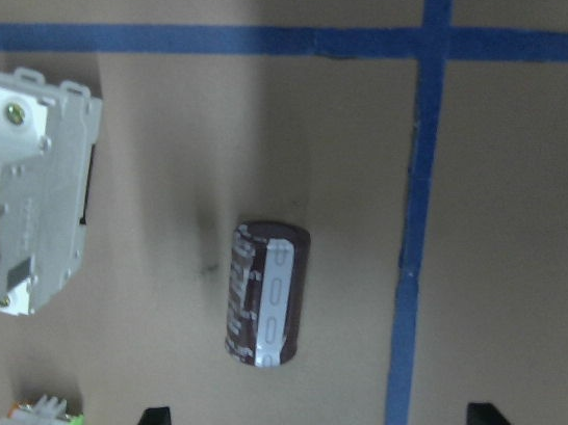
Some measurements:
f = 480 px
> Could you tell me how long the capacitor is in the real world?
About 2.2 inches
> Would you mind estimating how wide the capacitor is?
About 1.1 inches
